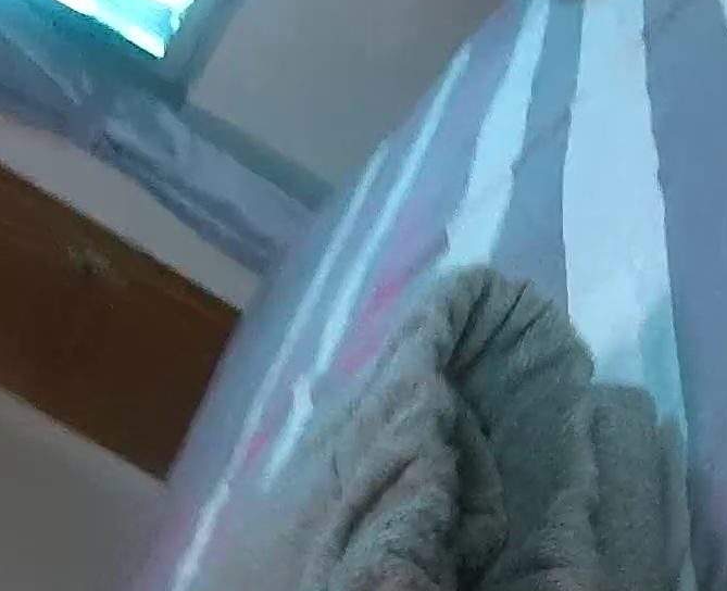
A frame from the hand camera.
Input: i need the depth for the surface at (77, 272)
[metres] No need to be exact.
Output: 2.22 m
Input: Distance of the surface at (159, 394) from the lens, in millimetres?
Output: 2438 mm
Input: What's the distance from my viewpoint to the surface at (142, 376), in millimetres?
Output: 2403 mm
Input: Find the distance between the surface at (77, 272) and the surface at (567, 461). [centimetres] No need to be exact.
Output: 224 cm
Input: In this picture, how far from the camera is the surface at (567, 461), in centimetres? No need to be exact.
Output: 16 cm
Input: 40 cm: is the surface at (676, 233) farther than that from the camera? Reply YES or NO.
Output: NO
